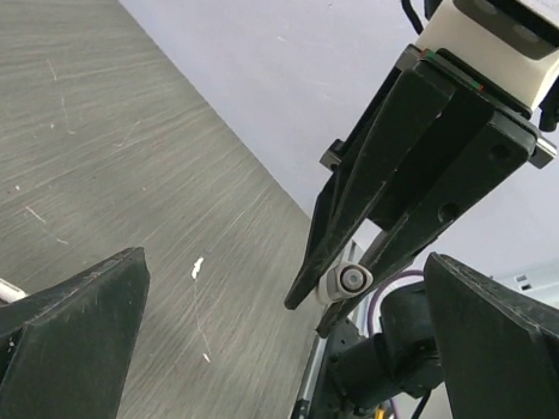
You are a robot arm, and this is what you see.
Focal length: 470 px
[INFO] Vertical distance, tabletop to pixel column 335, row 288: 0.187m
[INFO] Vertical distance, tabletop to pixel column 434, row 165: 0.247m
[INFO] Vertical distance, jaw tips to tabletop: 0.204m
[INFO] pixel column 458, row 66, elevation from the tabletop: 0.280m
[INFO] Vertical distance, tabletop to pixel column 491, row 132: 0.274m
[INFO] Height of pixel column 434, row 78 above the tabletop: 0.270m
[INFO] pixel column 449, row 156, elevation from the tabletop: 0.255m
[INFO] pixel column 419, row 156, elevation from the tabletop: 0.244m
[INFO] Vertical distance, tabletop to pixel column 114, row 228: 0.000m
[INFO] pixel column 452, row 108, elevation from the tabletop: 0.268m
